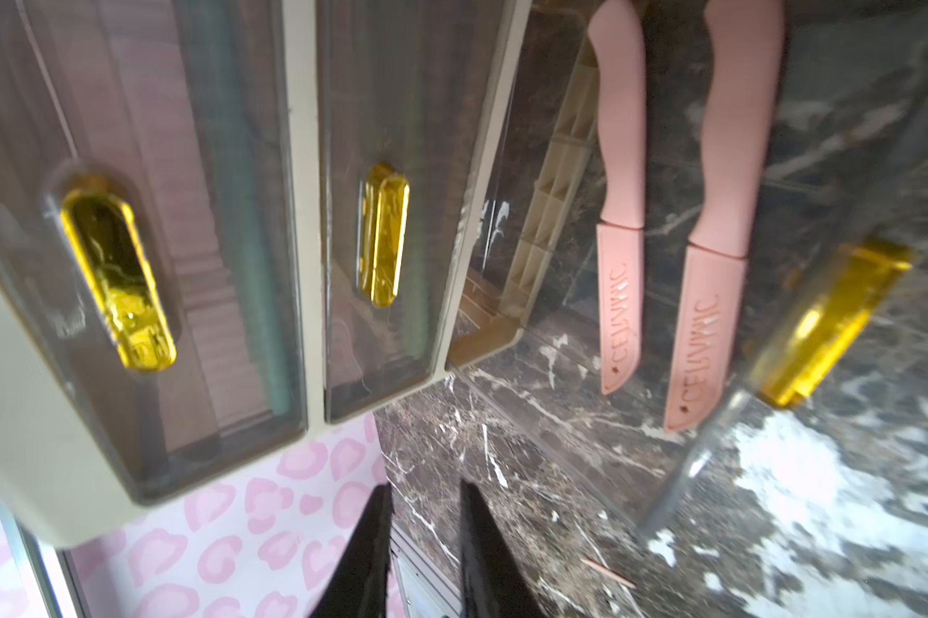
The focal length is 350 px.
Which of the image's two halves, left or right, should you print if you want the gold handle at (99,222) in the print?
Left
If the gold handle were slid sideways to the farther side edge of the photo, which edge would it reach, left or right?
Right
